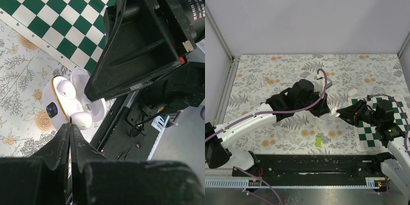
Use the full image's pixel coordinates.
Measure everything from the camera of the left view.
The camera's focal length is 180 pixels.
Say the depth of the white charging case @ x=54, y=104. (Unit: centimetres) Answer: 15.8
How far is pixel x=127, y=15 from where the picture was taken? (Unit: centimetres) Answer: 16.8
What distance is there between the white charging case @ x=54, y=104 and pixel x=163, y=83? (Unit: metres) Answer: 0.337
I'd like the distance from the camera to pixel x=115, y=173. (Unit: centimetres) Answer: 3.3
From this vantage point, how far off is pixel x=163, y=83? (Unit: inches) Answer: 17.4
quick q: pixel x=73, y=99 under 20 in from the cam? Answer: Yes
